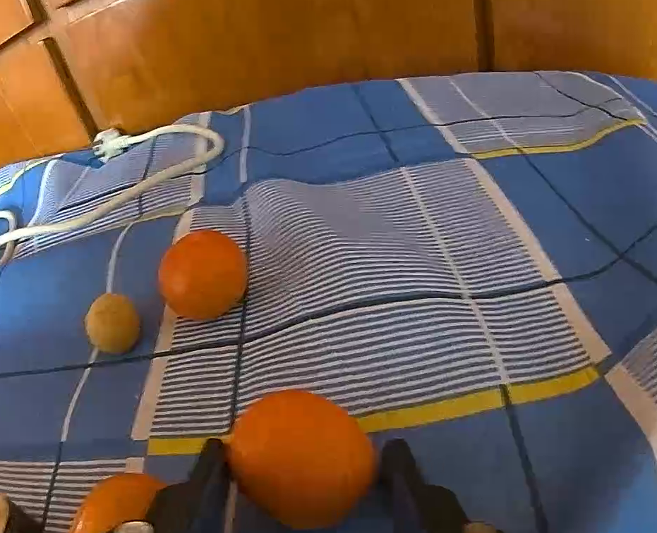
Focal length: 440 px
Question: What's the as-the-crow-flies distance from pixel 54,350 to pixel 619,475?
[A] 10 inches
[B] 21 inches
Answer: [A]

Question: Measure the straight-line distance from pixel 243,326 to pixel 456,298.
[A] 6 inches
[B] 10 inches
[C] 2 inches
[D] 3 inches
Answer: [D]

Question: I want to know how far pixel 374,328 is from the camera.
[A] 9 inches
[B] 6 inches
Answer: [B]

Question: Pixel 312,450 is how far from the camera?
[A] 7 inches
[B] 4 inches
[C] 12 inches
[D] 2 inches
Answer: [B]

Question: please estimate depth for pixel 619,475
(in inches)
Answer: 4 inches

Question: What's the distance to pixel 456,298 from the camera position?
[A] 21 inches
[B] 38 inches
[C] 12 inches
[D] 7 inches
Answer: [D]

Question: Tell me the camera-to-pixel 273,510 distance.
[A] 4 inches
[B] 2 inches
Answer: [A]

